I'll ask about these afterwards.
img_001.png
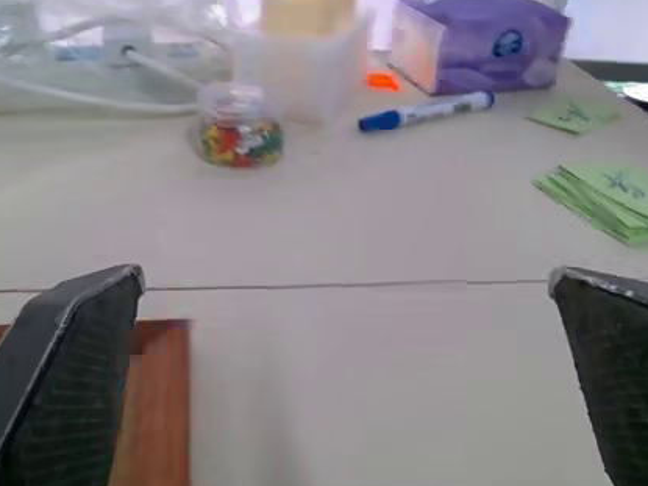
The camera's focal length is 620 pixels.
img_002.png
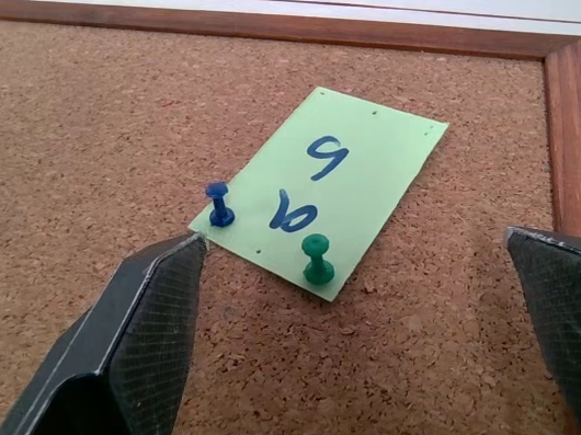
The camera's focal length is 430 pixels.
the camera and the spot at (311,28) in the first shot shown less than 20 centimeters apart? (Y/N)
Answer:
N
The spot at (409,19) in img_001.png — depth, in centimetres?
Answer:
56.2 centimeters
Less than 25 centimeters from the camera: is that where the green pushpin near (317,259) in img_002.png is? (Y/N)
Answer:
Y
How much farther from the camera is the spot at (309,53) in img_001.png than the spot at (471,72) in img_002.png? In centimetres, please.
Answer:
28.1 centimeters
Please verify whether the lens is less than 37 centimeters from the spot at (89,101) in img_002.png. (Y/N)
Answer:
Y
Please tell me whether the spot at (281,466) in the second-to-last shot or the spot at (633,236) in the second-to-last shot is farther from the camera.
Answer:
the spot at (633,236) in the second-to-last shot
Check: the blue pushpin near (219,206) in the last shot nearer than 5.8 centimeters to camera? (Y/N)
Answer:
N
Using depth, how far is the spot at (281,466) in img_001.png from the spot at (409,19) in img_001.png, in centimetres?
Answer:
45.3 centimeters
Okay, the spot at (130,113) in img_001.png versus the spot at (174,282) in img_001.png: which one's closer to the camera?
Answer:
the spot at (174,282) in img_001.png
